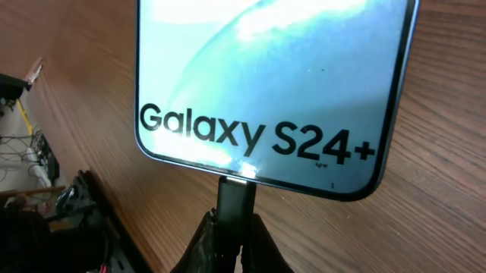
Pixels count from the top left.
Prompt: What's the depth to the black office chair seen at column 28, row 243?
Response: 10.4 in

